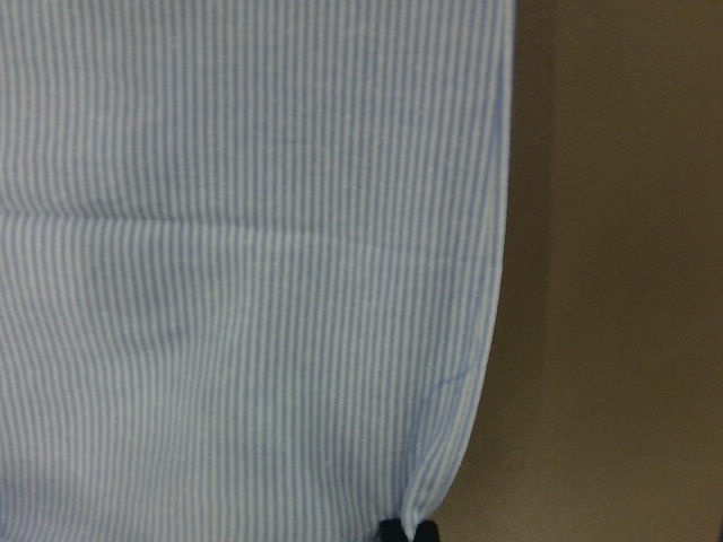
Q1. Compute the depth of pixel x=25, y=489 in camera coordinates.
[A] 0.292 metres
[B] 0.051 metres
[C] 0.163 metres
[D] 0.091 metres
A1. C

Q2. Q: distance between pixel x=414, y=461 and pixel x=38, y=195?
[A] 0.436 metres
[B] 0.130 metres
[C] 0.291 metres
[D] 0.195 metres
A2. B

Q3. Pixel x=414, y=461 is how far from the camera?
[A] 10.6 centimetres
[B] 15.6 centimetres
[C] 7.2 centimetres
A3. B

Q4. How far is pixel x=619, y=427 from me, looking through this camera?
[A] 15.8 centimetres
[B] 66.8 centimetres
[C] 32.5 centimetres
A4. A

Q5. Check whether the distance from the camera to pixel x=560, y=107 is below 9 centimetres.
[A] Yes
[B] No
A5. B

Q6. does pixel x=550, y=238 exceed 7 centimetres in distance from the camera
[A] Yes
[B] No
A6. A

